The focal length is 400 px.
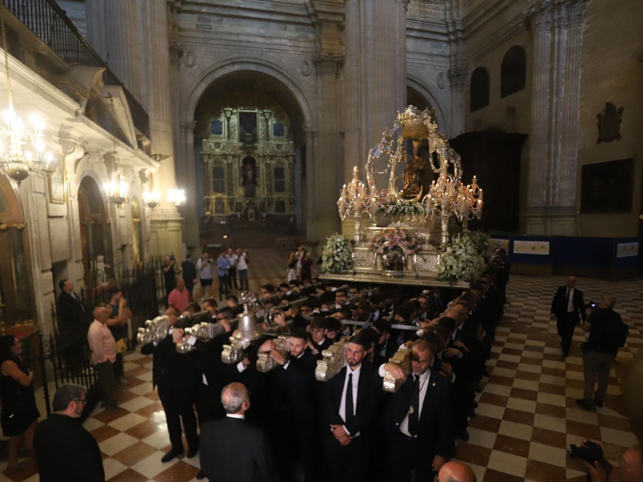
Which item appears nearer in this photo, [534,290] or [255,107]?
[534,290]

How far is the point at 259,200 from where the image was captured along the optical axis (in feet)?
114

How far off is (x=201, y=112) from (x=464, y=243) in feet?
72.9

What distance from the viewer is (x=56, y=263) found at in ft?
23.2

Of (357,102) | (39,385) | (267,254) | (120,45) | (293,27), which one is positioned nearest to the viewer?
(39,385)

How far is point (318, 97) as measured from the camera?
20196mm

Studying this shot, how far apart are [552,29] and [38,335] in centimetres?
1870

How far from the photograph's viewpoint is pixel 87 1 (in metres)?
11.5

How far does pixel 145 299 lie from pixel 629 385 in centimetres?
891

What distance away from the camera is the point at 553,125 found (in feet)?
51.0

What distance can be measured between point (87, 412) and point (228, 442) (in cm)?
370

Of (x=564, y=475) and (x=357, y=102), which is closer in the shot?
(x=564, y=475)

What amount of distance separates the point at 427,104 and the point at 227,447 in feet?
74.9

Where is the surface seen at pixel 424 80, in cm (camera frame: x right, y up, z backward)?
(566, 874, -2161)

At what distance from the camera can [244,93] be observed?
29786mm

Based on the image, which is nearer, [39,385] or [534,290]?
[39,385]

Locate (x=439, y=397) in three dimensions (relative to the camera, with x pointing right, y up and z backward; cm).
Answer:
(88, -115, -285)

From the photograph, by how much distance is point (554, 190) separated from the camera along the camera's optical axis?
15713 millimetres

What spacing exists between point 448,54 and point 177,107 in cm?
1465

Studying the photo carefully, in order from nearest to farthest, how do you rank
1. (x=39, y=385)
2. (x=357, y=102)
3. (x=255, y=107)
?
(x=39, y=385), (x=357, y=102), (x=255, y=107)

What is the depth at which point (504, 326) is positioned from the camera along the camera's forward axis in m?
8.38

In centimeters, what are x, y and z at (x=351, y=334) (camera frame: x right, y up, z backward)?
(35, -107, -450)

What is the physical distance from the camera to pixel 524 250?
1473 cm
